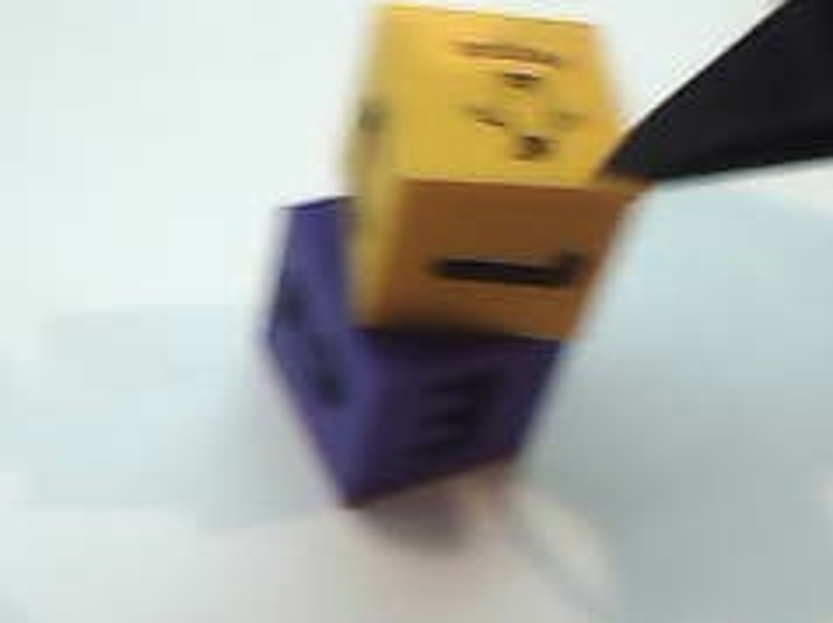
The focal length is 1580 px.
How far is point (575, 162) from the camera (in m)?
0.316
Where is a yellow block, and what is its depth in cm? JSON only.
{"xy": [481, 215], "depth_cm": 31.5}
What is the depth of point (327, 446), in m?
0.365
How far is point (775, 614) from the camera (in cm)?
36.9
